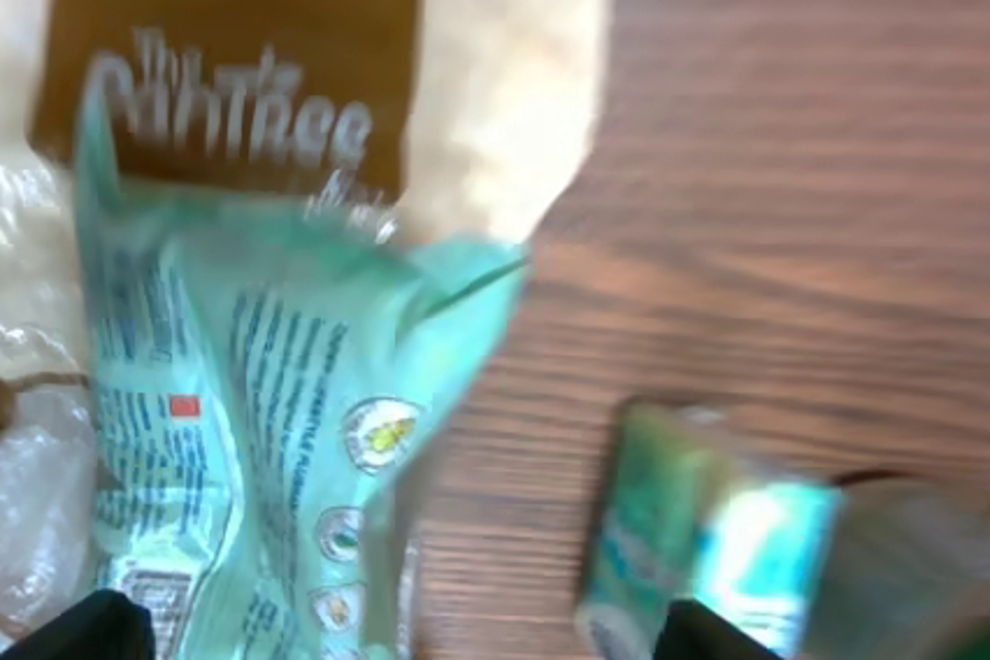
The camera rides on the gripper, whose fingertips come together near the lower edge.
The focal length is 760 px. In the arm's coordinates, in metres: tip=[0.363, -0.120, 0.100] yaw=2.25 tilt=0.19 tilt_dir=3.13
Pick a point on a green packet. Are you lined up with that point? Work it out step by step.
Green packet: at (268, 412)
Where the gripper would land: (372, 526)
Gap right in the picture ~ -0.016 m
Gap up in the picture ~ 0.019 m
Picture right, in the arm's axes = (cos(yaw), sin(yaw)) = (cos(2.25), sin(2.25)) = (-0.628, 0.778)
Picture up, in the arm's axes = (-sin(yaw), cos(yaw)) = (-0.778, -0.628)
Move = gap right * picture right + gap up * picture up = -0.016 * (-0.628, 0.778) + 0.019 * (-0.778, -0.628) = (-0.005, -0.024) m
Goal = tip + move = (0.363, -0.120) + (-0.005, -0.024) = (0.358, -0.144) m
Length of the move = sqrt((-0.005)**2 + (-0.024)**2) = 0.025 m
Lined up (within 0.02 m)? 0.025 >= 0.02, so no
